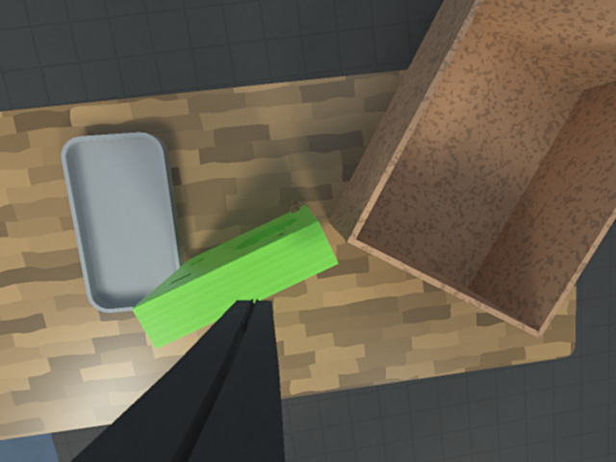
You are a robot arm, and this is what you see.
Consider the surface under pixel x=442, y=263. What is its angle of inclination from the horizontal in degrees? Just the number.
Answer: 0
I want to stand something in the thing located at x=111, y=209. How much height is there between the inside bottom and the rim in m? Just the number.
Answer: 0.009
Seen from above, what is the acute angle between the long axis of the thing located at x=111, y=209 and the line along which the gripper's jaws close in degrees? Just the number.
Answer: 84
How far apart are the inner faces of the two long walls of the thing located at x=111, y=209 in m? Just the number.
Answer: 0.066
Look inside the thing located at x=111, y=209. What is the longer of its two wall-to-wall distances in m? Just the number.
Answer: 0.127
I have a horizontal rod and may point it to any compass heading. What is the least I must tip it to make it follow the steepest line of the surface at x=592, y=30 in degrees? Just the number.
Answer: 90
